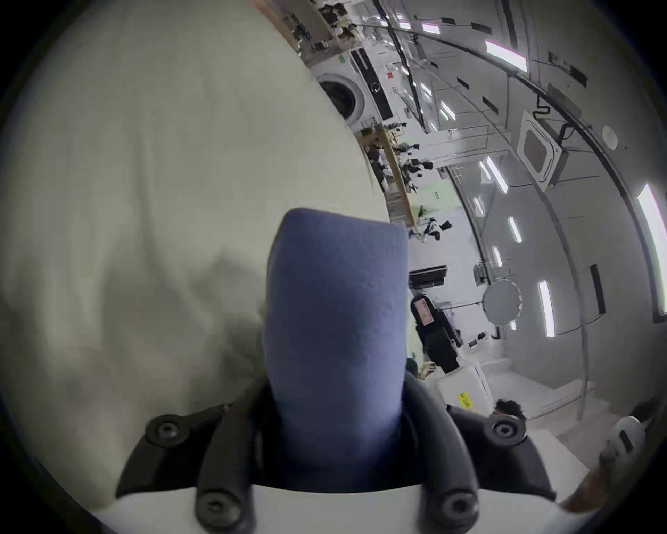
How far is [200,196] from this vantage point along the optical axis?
13.8 centimetres

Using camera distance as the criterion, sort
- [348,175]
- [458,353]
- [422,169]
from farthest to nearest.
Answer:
[422,169], [348,175], [458,353]

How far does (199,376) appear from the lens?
0.110 metres

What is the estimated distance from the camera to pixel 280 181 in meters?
0.250

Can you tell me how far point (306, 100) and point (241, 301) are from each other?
533mm

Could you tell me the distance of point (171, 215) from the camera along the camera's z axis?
0.112 metres

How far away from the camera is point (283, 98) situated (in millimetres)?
295

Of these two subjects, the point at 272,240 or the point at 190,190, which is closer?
the point at 190,190

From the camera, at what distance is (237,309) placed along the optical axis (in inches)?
6.22

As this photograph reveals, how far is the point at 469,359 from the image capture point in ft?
0.728

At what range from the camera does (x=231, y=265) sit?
0.161 meters

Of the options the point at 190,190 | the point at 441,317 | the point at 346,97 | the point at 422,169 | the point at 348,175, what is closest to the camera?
the point at 190,190

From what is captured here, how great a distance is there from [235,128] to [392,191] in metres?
4.947

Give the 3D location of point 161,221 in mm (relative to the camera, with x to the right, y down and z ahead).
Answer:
(-124, -33, 104)

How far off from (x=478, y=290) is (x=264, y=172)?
6820 millimetres

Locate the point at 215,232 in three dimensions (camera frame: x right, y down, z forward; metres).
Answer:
(-0.102, -0.030, 0.150)

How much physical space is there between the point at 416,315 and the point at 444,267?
5.659 m

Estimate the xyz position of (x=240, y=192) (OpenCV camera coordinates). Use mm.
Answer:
(-97, -78, 182)

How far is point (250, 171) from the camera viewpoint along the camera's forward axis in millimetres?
199

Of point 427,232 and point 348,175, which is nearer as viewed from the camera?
point 348,175

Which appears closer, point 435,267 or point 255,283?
point 255,283

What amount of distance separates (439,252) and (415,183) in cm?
198.8

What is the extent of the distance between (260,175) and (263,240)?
0.272ft
